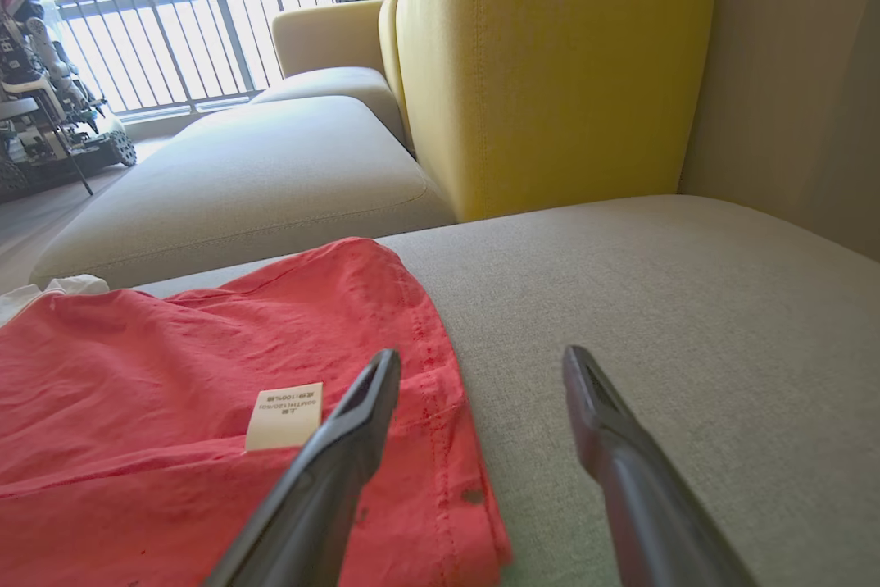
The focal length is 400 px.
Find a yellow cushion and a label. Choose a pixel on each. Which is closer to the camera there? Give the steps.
Yellow cushion: at (548, 94), depth ≈ 46.0 cm
Label: at (283, 417), depth ≈ 15.8 cm
Compare the depths: 15.8 < 46.0
Closer: label
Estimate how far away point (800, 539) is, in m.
0.131
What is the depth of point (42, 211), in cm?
180.7
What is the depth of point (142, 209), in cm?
53.3
